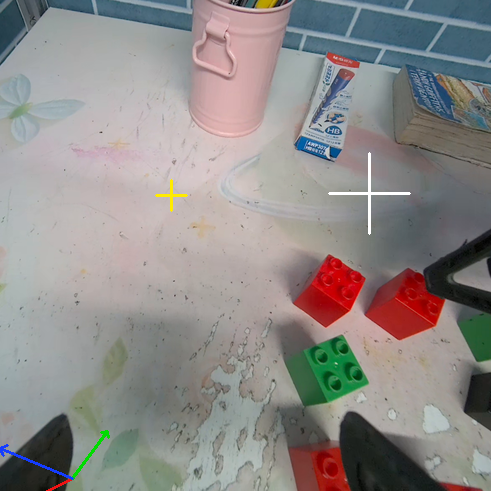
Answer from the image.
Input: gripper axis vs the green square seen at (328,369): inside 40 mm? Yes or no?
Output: No
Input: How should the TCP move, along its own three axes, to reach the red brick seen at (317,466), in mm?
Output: right 63, then down 82, then forward 30
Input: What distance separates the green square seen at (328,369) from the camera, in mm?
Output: 183
